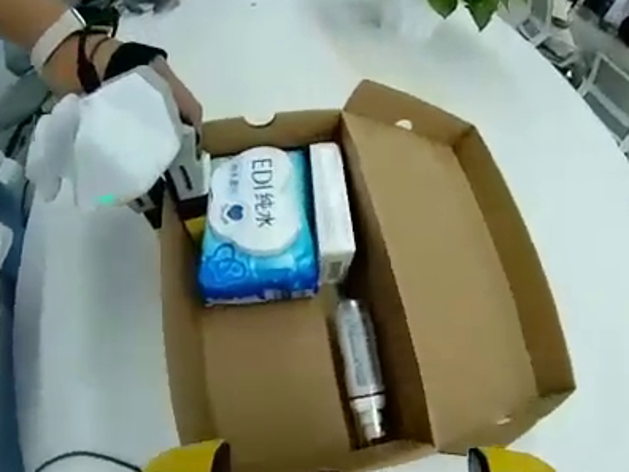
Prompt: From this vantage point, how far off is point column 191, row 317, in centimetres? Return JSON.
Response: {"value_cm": 25}

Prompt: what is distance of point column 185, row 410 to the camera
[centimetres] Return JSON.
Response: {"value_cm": 18}

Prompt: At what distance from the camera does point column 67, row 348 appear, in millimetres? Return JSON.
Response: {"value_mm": 255}

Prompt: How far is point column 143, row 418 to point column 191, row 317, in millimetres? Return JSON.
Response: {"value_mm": 105}

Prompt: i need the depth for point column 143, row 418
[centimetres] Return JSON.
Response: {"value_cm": 23}

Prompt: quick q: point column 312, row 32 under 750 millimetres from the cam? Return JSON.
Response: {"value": true}

